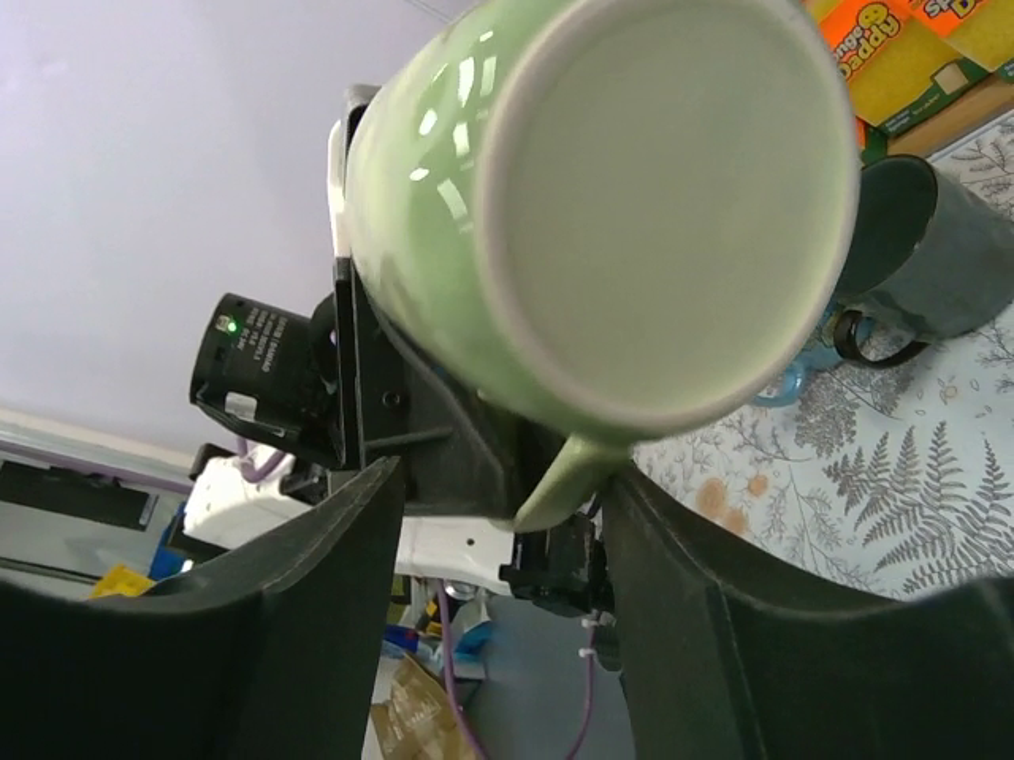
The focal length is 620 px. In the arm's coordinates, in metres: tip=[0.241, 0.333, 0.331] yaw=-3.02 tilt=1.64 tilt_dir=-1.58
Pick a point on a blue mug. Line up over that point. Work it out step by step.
Blue mug: at (818, 355)
Going straight down, the gripper lands at: (513, 470)
Gap right in the image ≈ -0.051 m (measured in the arm's xy plane; from this camera angle, the point appears right of the landing spot)
Gap up in the image ≈ 0.256 m
Image right, in the arm's axes = (cos(yaw), sin(yaw)) = (cos(-3.02), sin(-3.02)) = (-0.993, -0.121)
Image up, in the arm's axes = (-sin(yaw), cos(yaw)) = (0.121, -0.993)
Move = gap right × image right + gap up × image up = -0.051 × (-0.993, -0.121) + 0.256 × (0.121, -0.993) = (0.082, -0.248) m
Goal = tip + move = (0.241, 0.333) + (0.082, -0.248) = (0.323, 0.085) m
Length of the move = √(0.082² + (-0.248)²) = 0.261 m
Already lined up (within 0.02 m)? 0.261 ≥ 0.02, so no
